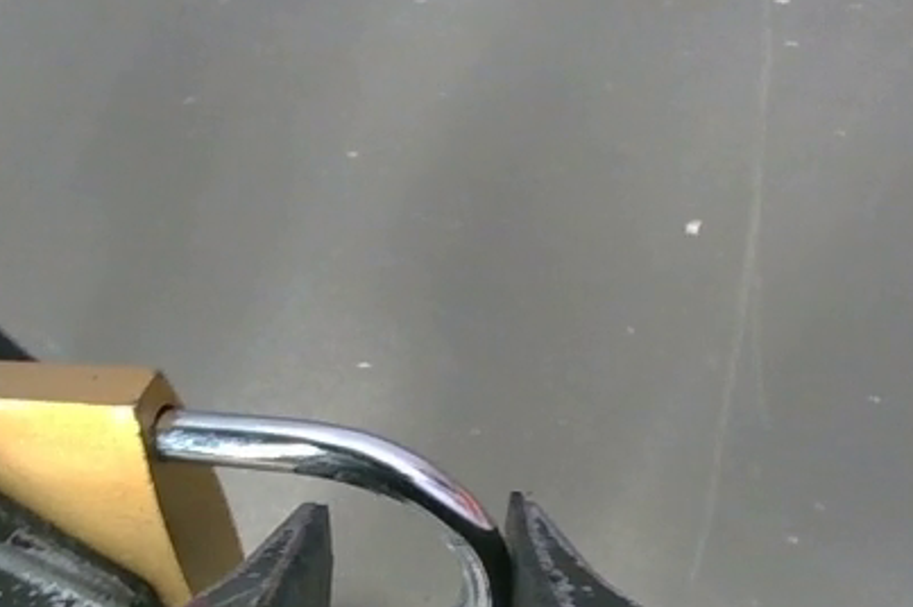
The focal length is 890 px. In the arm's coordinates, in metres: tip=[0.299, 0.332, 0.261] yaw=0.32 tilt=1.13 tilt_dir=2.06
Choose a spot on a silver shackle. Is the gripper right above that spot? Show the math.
Silver shackle: at (293, 447)
Spot straight below the gripper: (414, 519)
Gap right in the picture ≈ -0.007 m
Gap up in the picture ≈ 0.008 m
Picture right, in the arm's axes = (cos(yaw), sin(yaw)) = (cos(0.32), sin(0.32)) = (0.949, 0.315)
Picture up, in the arm's axes = (-sin(yaw), cos(yaw)) = (-0.315, 0.949)
Move = gap right × picture right + gap up × picture up = -0.007 × (0.949, 0.315) + 0.008 × (-0.315, 0.949) = (-0.009, 0.005) m
Target = tip + move = (0.299, 0.332) + (-0.009, 0.005) = (0.290, 0.337) m
Length of the move = √((-0.009)² + 0.005²) = 0.010 m
Lined up (within 0.02 m)? 0.010 < 0.02, so yes
